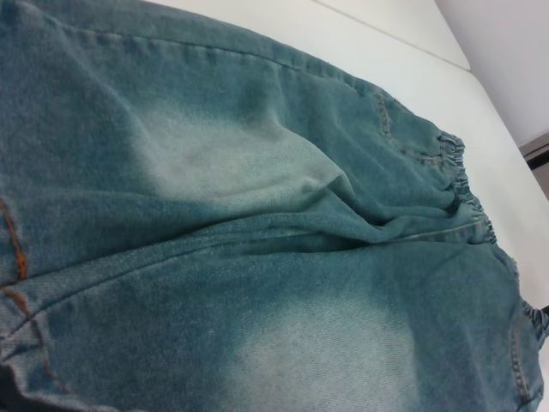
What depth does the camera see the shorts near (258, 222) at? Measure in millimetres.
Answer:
approx. 271 millimetres
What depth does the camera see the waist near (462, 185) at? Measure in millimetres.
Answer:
approx. 516 millimetres
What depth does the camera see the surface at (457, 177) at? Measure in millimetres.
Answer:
approx. 516 millimetres
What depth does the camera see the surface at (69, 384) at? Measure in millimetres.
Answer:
approx. 191 millimetres
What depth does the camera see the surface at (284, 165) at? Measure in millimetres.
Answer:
approx. 335 millimetres
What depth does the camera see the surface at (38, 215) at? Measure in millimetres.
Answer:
approx. 197 millimetres
